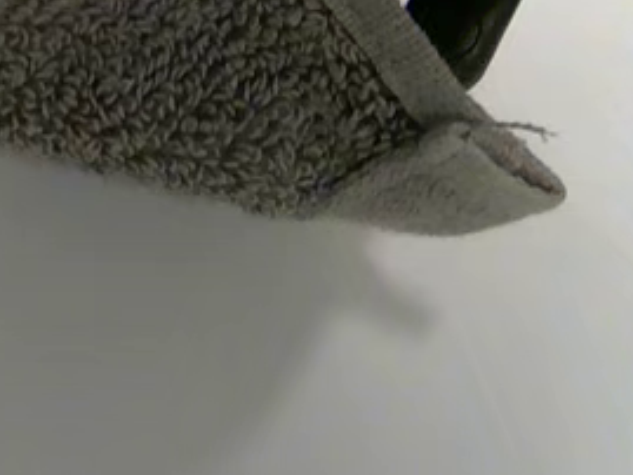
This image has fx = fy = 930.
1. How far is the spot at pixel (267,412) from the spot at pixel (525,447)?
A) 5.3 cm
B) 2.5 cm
A) 5.3 cm
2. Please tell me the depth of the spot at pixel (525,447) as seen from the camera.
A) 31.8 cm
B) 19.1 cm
B) 19.1 cm
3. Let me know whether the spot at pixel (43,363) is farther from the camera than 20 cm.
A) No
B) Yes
A) No
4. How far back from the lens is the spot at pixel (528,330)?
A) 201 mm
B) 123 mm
A) 201 mm
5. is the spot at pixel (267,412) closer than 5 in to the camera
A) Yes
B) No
B) No
